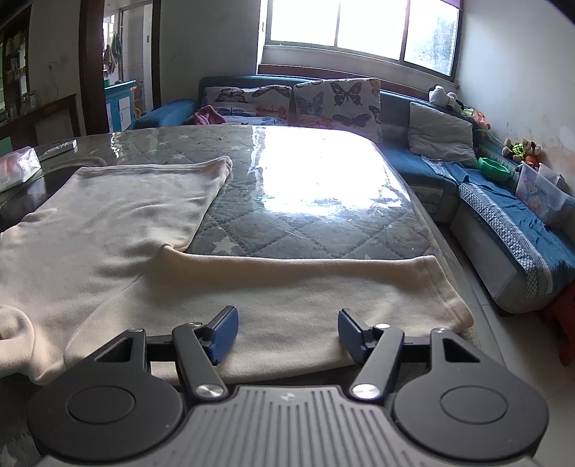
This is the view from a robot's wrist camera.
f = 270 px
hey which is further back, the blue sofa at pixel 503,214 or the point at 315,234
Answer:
Probably the blue sofa at pixel 503,214.
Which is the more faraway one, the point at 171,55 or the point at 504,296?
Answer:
The point at 171,55 is farther.
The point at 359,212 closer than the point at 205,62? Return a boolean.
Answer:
True
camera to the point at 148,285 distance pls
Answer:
Close to 0.179 m.
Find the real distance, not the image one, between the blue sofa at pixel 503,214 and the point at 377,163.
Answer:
Roughly 1.102 m in a straight line.
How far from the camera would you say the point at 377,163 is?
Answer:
0.423 m from the camera.
